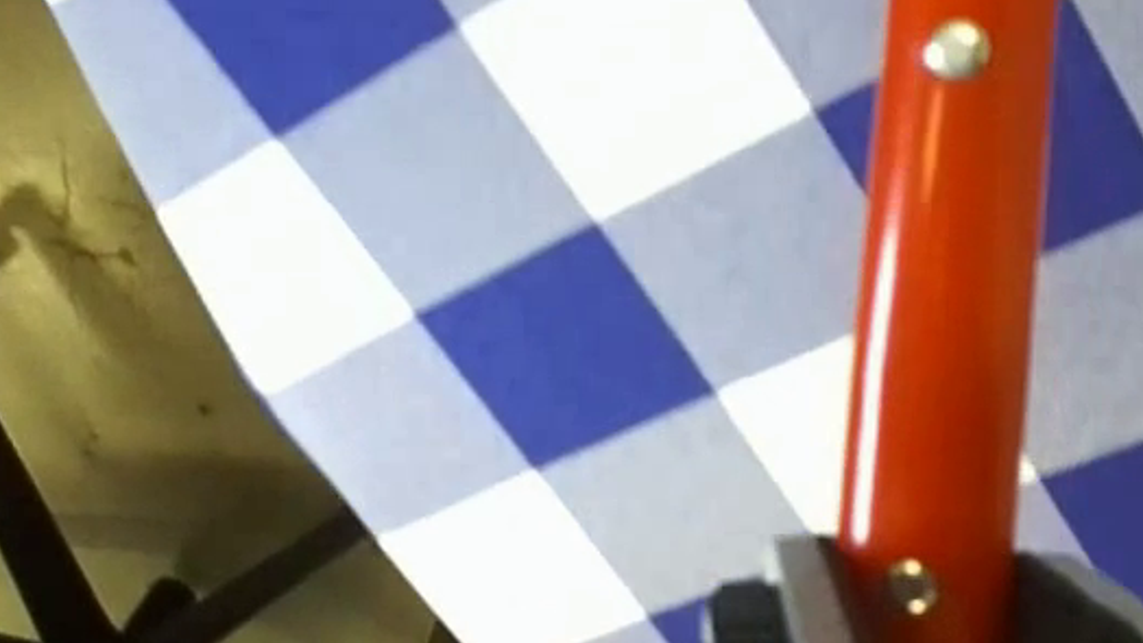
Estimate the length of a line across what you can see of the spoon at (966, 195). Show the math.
Physical size ≈ 1.7 cm
Edge pixels: (865, 187), (1044, 202)
Size in the image = sqrt((1044 - 865)^2 + (202 - 187)^2) = 180 px
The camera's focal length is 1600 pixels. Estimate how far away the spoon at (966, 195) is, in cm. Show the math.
Depth = focal length * physical size / size in the image = 1600 * 1.7 / 180 = 15.1 cm
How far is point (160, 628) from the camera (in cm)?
135.7
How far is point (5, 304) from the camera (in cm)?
139.1
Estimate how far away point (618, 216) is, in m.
0.289
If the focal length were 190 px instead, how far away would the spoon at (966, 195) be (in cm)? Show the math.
Depth = focal length * physical size / size in the image = 190 * 1.7 / 180 = 1.8 cm
